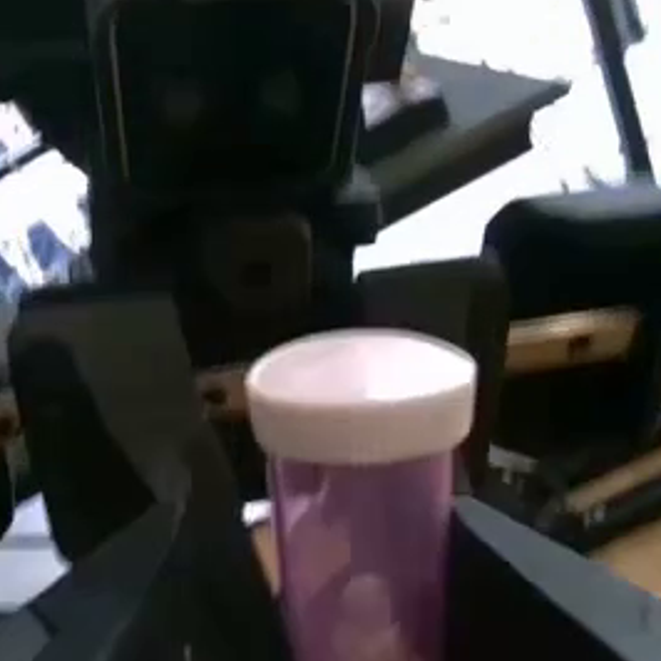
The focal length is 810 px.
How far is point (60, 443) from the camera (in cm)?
14.2
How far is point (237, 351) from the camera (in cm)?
15.3
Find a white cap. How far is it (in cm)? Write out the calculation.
Pixel: (361, 393)
Edge pixels: (249, 396), (473, 396)
Span in pixels = 473 − 249 = 224 px
Physical span ≈ 2.5 cm
Distance = focal length × physical span / span in pixels = 810 × 2.5 / 224 = 9.0 cm
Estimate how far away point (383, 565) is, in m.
0.091
